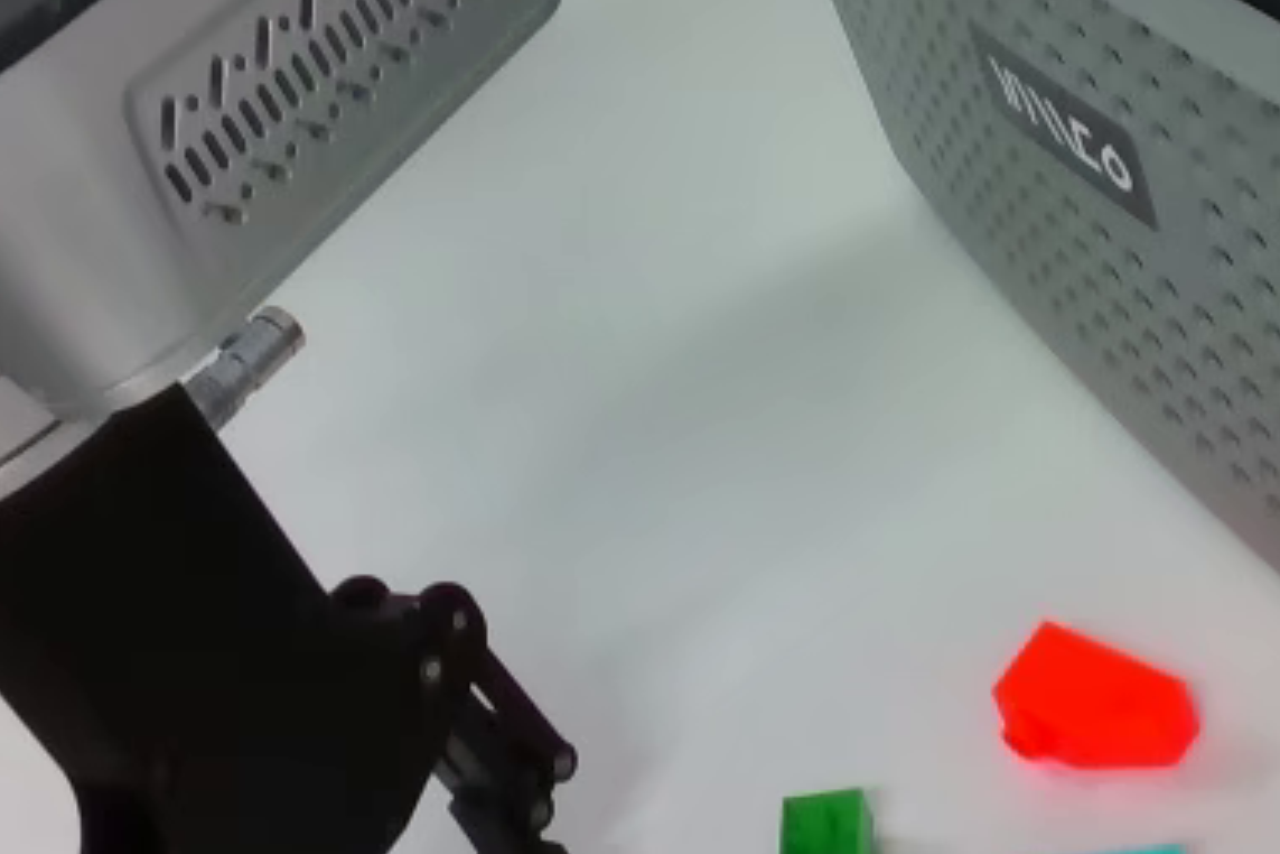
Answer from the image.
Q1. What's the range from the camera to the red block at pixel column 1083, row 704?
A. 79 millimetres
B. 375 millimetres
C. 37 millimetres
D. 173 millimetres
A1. B

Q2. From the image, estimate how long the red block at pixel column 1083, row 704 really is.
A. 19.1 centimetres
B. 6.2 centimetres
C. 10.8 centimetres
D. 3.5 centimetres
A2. D

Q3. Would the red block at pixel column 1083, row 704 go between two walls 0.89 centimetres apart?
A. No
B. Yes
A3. A

